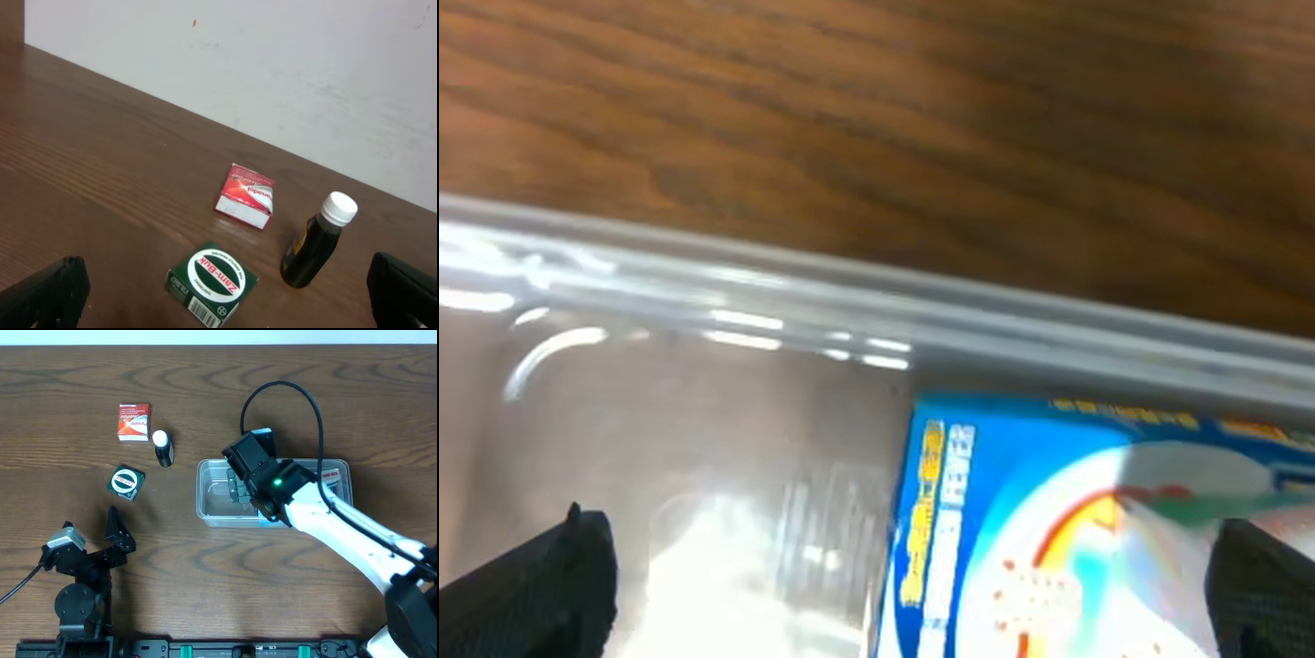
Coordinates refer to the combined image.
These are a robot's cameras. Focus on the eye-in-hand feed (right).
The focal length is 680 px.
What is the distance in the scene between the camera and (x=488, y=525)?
19.3 centimetres

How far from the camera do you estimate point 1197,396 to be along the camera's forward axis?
0.198 meters

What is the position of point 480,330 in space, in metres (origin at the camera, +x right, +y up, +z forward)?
(-0.113, 0.000, 0.197)

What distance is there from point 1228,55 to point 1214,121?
0.023 meters

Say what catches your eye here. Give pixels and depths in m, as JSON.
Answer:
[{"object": "blue box", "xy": [1081, 556], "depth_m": 0.163}]

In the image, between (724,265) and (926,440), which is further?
(724,265)

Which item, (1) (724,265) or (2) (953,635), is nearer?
(2) (953,635)

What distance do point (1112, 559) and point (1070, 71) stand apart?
0.142m

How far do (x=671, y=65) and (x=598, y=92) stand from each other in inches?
0.90

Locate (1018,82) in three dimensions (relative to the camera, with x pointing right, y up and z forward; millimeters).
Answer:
(44, 76, 204)

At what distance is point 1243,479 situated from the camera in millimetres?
164

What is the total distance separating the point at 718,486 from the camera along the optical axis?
195 millimetres

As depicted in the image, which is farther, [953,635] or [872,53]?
[872,53]

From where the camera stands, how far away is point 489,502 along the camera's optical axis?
19.4cm

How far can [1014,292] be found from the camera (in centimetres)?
20.0

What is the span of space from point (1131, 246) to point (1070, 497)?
3.21 inches

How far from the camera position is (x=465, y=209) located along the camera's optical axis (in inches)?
7.86

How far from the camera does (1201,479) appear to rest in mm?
165
